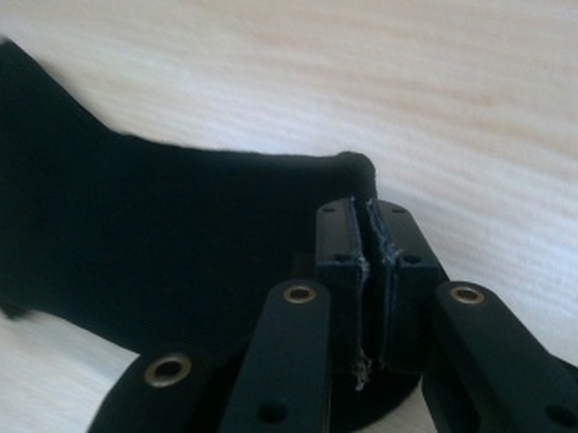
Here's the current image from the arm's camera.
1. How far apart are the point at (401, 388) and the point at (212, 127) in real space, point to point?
Best guess: 5.8 inches.
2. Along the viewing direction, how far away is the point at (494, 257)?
It's 5.9 inches away.
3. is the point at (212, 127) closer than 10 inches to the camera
yep
